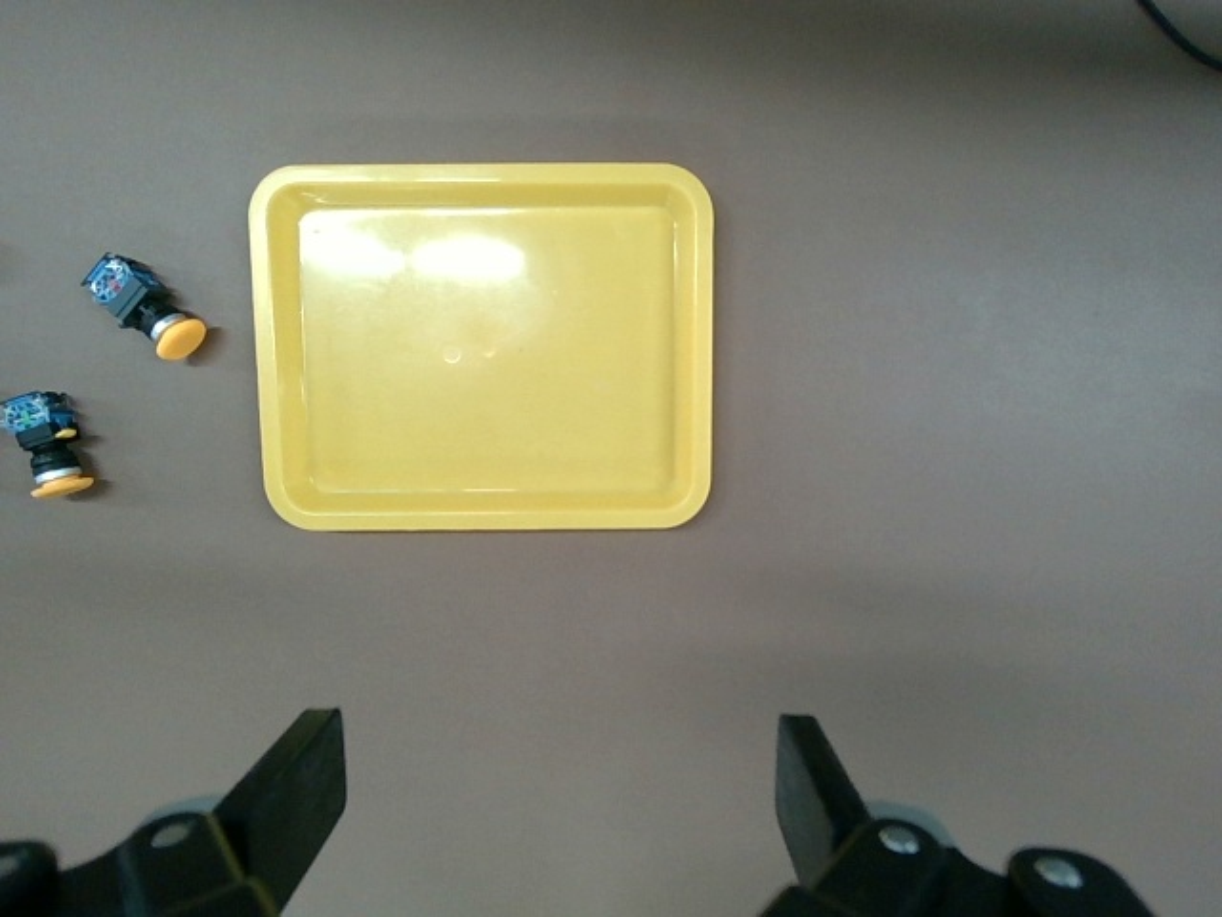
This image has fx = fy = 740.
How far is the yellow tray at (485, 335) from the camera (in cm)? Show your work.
Real size ≈ 33.3 cm
Opposite edges: (258, 346), (711, 346)
Size in pixels = 711 - 258 = 453 px
Distance = focal length · real size / size in pixels = 740 · 33.3 / 453 = 54.4 cm
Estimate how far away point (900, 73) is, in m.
0.55
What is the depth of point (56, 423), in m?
0.54
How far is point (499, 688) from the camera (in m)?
0.59
